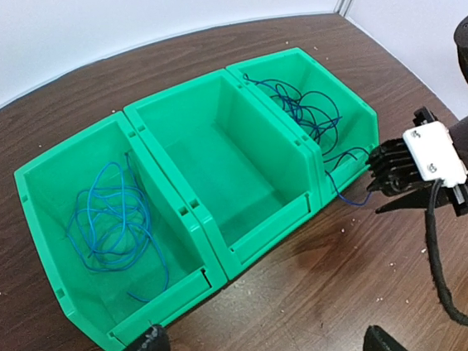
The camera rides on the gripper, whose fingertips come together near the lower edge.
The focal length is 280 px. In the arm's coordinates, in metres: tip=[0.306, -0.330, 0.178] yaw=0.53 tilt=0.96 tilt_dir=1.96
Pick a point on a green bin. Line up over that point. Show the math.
Green bin: at (94, 300)
Where the gripper would land: (230, 342)
Gap right in the image ≈ -0.125 m
Gap up in the image ≈ 0.022 m
Image right, in the arm's axes = (cos(yaw), sin(yaw)) = (cos(0.53), sin(0.53)) = (0.863, 0.506)
Image up, in the arm's axes = (-sin(yaw), cos(yaw)) = (-0.506, 0.863)
Move = gap right · image right + gap up · image up = -0.125 · (0.863, 0.506) + 0.022 · (-0.506, 0.863) = (-0.119, -0.044) m
New position = tip + move = (0.306, -0.330) + (-0.119, -0.044) = (0.187, -0.374) m
Length of the move = √((-0.119)² + (-0.044)²) = 0.127 m
Already lined up (within 0.02 m)? 0.127 ≥ 0.02, so no
